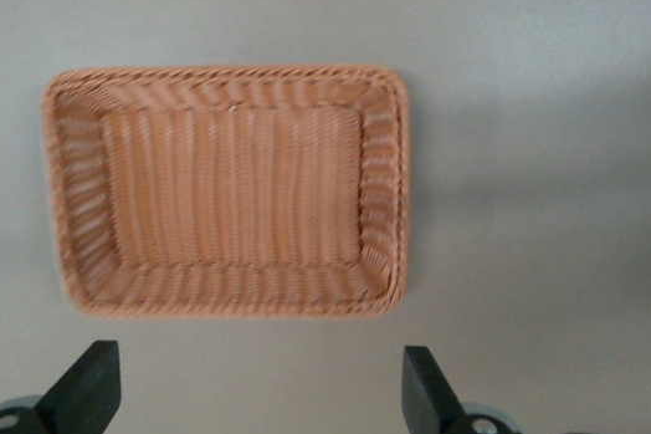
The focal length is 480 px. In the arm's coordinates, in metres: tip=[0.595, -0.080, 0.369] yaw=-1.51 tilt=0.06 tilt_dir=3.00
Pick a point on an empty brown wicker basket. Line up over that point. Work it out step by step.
Empty brown wicker basket: pixel (226, 77)
Going straight down, the gripper lands at: (286, 197)
Offset right in the image ≈ -0.051 m
Offset up in the image ≈ 0.122 m
Image right, in the arm's axes = (cos(yaw), sin(yaw)) = (cos(-1.51), sin(-1.51)) = (0.061, -0.998)
Image up, in the arm's axes = (-sin(yaw), cos(yaw)) = (0.998, 0.061)
Move = offset right · image right + offset up · image up = -0.051 · (0.061, -0.998) + 0.122 · (0.998, 0.061) = (0.119, 0.058) m
Goal = tip + move = (0.595, -0.080) + (0.119, 0.058) = (0.714, -0.022) m
Length of the move = √(0.119² + 0.058²) = 0.132 m
Already lined up (within 0.02 m)? 0.132 ≥ 0.02, so no
